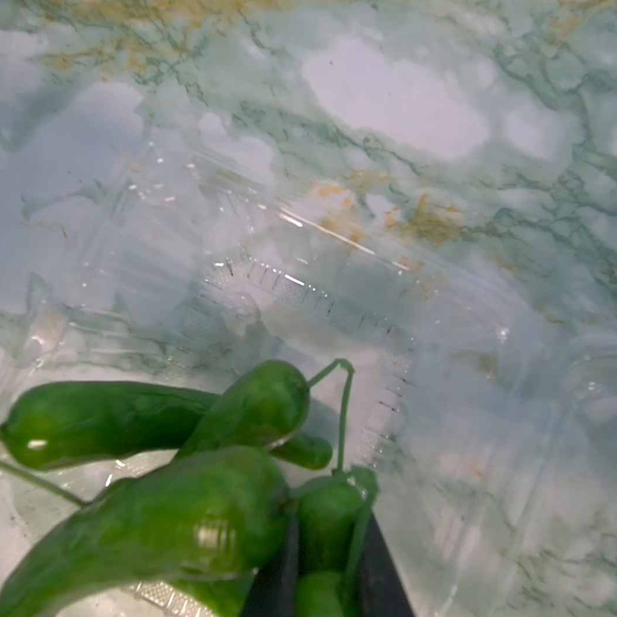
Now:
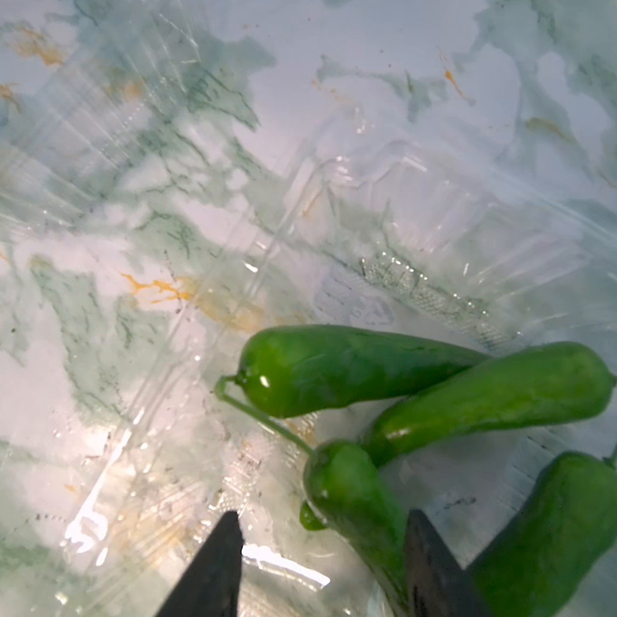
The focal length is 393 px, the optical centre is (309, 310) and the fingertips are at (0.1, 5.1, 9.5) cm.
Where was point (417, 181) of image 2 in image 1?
[131, 270]
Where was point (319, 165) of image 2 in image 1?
[49, 289]
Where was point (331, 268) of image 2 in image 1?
[89, 373]
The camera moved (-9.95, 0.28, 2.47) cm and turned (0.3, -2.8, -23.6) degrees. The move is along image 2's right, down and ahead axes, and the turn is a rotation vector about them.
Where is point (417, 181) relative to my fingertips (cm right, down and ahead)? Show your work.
In image 1: (131, 270)
Lens distortion: small
Corrected for the turn = (131, 270) rotated by (-0.3, 2.8, 23.6) degrees = (183, 210)
Parallax in x = 183 - 417 = -234 px
Pixels from centre = 183 - 309 = -126 px
Depth = (focal length × move right - pixels from centre × move ahead) / parallax = (393 × (-9.95) - (-126) × 2.47) / (-234) = (-3910.35 - (-311.22)) / (-234) = -3599.13 / (-234) = 15.4 cm
Right of the camera ≈ 4.2 cm
Down from the camera ≈ -4.7 cm
From the fingertips = (right, down, depth) - fingertips = (4.2, -4.7, 15.4) - (0.1, 5.1, 9.5) = (4.1, -9.8, 5.9) cm
Would closing now pinch that exact spot? no
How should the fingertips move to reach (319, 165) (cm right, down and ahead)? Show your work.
In image 1: (49, 289)
Lens distortion: small
Corrected for the turn = (49, 289) rotated by (-0.3, 2.8, 23.6) degrees = (104, 196)
Parallax in x = 104 - 319 = -215 px
Pixels from centre = 104 - 309 = -205 px
Depth = (focal length × move right - pixels from centre × move ahead) / parallax = (393 × (-9.95) - (-205) × 2.47) / (-215) = (-3910.35 - (-506.35)) / (-215) = -3404 / (-215) = 15.8 cm
Right of the camera ≈ 0.4 cm
Down from the camera ≈ -5.5 cm
From the fingertips = (right, down, depth) - fingertips = (0.4, -5.5, 15.8) - (0.1, 5.1, 9.5) = (0.3, -10.6, 6.3) cm
Would closing now pinch that exact spot? no
